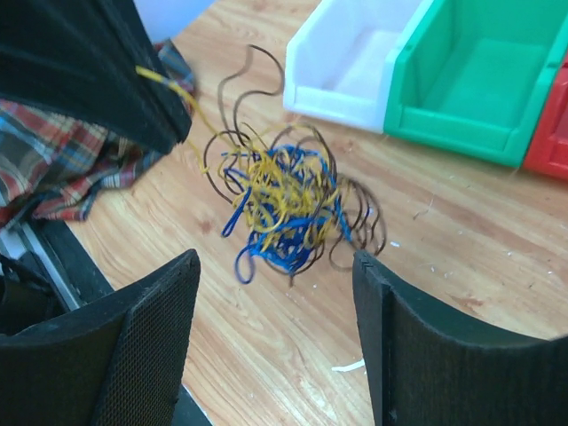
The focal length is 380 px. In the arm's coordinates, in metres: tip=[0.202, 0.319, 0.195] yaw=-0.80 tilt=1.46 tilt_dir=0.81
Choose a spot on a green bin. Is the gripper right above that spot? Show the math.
Green bin: pixel (479, 59)
Where the gripper would land: (357, 361)
Offset right in the image: about 0.159 m
Offset up in the image: about 0.292 m
Image right, in the arm's axes = (cos(yaw), sin(yaw)) = (cos(-0.80), sin(-0.80)) = (0.697, -0.717)
Image up, in the arm's axes = (-sin(yaw), cos(yaw)) = (0.717, 0.697)
Move = offset right * image right + offset up * image up = 0.159 * (0.697, -0.717) + 0.292 * (0.717, 0.697) = (0.320, 0.090) m
Goal = tip + move = (0.202, 0.319) + (0.320, 0.090) = (0.522, 0.409) m
Length of the move = sqrt(0.320^2 + 0.090^2) = 0.332 m
Lined up (within 0.02 m)? 0.332 >= 0.02, so no
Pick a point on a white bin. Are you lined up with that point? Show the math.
White bin: pixel (351, 37)
Where the gripper would land: (357, 361)
Offset right in the image: about 0.031 m
Offset up in the image: about 0.374 m
Image right, in the arm's axes = (cos(yaw), sin(yaw)) = (cos(-0.80), sin(-0.80)) = (0.697, -0.717)
Image up, in the arm's axes = (-sin(yaw), cos(yaw)) = (0.717, 0.697)
Move = offset right * image right + offset up * image up = 0.031 * (0.697, -0.717) + 0.374 * (0.717, 0.697) = (0.290, 0.238) m
Goal = tip + move = (0.202, 0.319) + (0.290, 0.238) = (0.492, 0.557) m
Length of the move = sqrt(0.290^2 + 0.238^2) = 0.375 m
Lined up (within 0.02 m)? 0.375 >= 0.02, so no
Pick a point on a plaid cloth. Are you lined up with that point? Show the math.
Plaid cloth: pixel (56, 157)
Where the gripper would land: (357, 361)
Offset right in the image: about -0.334 m
Offset up in the image: about 0.239 m
Image right, in the arm's axes = (cos(yaw), sin(yaw)) = (cos(-0.80), sin(-0.80)) = (0.697, -0.717)
Image up, in the arm's axes = (-sin(yaw), cos(yaw)) = (0.717, 0.697)
Move = offset right * image right + offset up * image up = -0.334 * (0.697, -0.717) + 0.239 * (0.717, 0.697) = (-0.061, 0.406) m
Goal = tip + move = (0.202, 0.319) + (-0.061, 0.406) = (0.141, 0.725) m
Length of the move = sqrt((-0.061)^2 + 0.406^2) = 0.411 m
Lined up (within 0.02 m)? 0.411 >= 0.02, so no
